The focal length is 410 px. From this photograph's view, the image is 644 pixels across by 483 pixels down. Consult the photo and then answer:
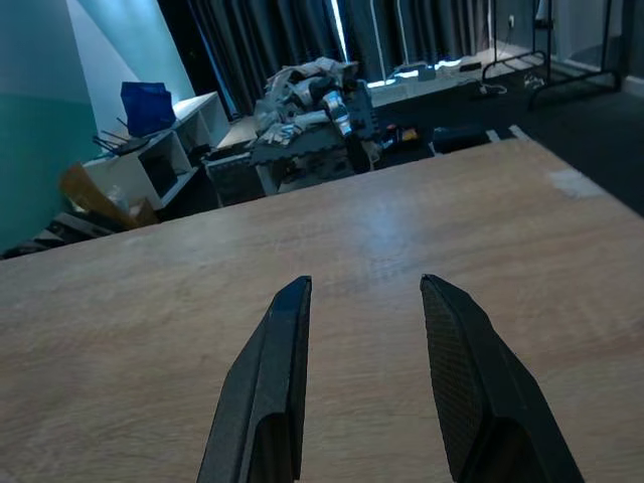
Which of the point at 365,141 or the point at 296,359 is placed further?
the point at 365,141

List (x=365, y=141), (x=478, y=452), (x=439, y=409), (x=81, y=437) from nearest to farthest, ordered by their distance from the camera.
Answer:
(x=478, y=452)
(x=439, y=409)
(x=81, y=437)
(x=365, y=141)

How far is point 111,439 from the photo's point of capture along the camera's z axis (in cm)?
24.6

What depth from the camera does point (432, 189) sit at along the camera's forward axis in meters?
0.397

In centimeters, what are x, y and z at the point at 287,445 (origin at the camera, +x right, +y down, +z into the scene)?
(-0.6, 3.4, 6.9)

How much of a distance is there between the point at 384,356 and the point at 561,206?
7.59 inches

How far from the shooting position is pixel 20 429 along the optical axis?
0.275 meters

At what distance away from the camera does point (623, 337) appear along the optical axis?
8.10 inches

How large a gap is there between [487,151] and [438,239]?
0.562 feet

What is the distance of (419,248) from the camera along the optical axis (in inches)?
12.64

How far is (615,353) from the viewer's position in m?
0.200

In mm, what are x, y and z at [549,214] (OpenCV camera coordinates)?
(172, -18, 312)

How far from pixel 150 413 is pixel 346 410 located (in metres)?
0.128

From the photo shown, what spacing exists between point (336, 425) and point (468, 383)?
15.2 centimetres

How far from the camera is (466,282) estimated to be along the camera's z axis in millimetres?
272

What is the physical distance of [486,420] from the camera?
0.066 metres

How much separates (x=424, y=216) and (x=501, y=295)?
0.394 feet

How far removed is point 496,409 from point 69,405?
308mm

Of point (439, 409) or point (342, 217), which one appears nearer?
point (439, 409)

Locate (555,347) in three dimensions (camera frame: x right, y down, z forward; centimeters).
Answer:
(12.0, 5.6, 21.1)

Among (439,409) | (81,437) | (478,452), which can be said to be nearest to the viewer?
(478,452)

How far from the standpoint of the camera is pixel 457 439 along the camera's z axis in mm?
79

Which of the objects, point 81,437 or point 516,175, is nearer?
point 81,437
